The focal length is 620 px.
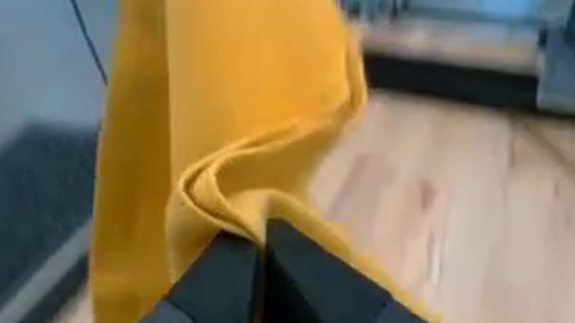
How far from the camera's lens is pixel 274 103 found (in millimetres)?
131

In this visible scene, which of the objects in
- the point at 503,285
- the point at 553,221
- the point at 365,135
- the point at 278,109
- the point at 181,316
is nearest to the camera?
the point at 181,316

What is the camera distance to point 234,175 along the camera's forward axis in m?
0.113

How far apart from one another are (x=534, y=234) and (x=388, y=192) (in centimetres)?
11.9

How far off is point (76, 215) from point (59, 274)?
31.9 cm

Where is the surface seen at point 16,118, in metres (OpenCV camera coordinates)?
(-0.980, -0.154, 2.105)

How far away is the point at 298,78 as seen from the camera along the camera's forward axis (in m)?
0.136

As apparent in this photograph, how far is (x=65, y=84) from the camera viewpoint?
2315 mm

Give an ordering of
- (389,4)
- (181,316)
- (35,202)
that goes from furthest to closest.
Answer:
(389,4)
(35,202)
(181,316)

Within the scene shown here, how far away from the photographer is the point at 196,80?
13.3 centimetres

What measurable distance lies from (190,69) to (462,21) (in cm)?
275.1

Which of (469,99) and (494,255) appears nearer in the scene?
(494,255)

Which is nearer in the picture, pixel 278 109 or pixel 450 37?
pixel 278 109

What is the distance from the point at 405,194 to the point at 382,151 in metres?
0.069

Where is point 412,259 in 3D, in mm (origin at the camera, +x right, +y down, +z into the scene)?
(95, 76, 497)

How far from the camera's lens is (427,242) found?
1.678ft

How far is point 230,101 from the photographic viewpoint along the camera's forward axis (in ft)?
0.425

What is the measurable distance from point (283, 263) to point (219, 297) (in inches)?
0.60

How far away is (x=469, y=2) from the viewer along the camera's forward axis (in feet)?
9.412

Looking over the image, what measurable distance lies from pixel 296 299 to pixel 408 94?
2.099 feet

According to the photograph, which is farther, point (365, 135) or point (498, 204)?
point (365, 135)

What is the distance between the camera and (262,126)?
0.416ft

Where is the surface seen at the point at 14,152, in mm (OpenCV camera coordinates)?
(-415, -13, 886)
